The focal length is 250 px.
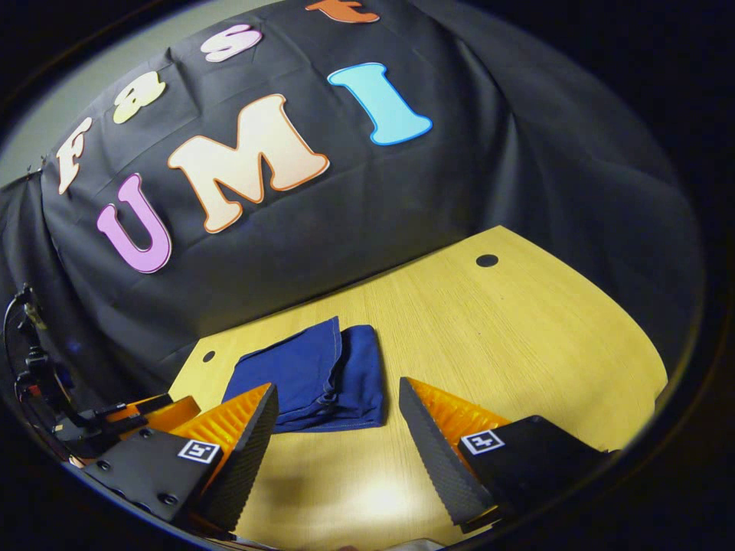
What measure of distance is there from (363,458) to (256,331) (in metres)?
0.567

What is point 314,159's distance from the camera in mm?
545

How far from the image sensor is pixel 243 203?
0.561 meters

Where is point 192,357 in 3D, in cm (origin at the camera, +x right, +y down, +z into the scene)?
(-63.1, 34.5, 68.0)

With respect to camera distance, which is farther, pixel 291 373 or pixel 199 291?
pixel 199 291

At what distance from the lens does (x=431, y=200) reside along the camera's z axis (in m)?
0.635

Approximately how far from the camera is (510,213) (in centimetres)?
69.7

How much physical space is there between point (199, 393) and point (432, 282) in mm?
735

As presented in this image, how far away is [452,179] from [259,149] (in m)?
0.527

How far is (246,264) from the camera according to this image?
637mm

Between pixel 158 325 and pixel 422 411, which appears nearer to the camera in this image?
pixel 422 411

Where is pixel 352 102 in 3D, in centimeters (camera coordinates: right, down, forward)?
(-1.8, -51.0, 48.3)

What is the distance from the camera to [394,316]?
0.543 meters

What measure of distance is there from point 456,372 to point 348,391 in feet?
0.591

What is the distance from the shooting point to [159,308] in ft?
2.073

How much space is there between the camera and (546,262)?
48.2 cm
